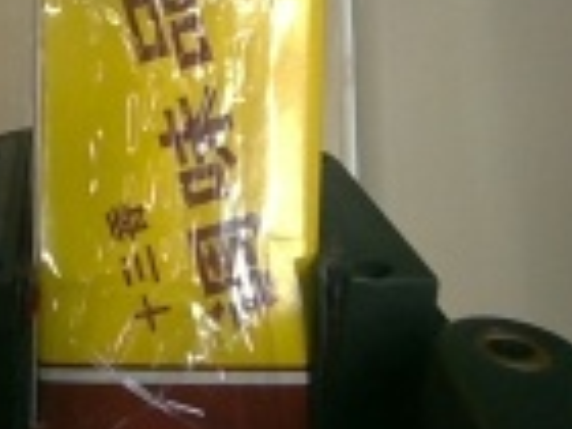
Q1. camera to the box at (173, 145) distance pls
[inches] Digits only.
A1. 3.1

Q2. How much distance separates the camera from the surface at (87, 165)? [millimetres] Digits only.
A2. 76

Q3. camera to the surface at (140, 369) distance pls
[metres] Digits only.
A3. 0.080

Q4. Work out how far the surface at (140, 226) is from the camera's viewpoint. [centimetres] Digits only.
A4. 7.8

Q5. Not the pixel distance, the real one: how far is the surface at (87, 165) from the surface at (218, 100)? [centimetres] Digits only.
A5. 1.3

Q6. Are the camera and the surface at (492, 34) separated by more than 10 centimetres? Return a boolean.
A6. true

